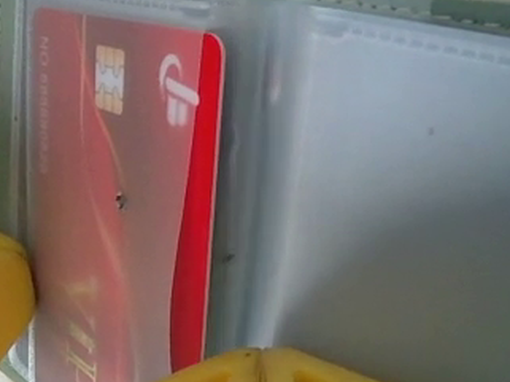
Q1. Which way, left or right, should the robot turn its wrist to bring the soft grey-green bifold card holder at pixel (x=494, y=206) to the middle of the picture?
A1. Right.

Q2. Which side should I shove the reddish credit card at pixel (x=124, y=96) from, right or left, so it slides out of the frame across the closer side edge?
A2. Right.

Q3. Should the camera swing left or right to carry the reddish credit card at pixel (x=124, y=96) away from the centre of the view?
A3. Right.

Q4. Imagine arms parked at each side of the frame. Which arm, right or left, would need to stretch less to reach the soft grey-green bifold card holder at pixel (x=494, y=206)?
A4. Right.

